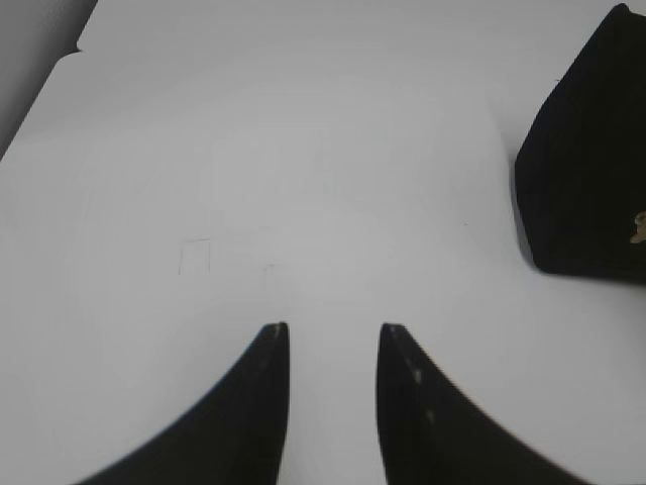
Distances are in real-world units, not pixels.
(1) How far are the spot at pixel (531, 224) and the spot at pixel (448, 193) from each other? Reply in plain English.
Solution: That's roughly 70 mm.
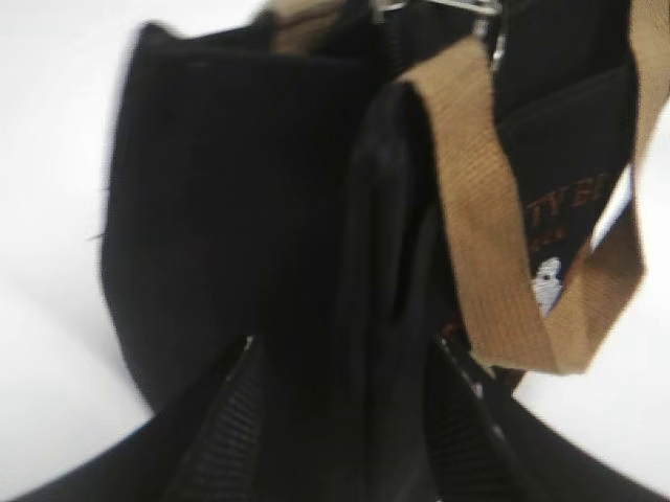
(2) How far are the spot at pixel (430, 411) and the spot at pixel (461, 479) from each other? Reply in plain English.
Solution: That's roughly 20 mm.
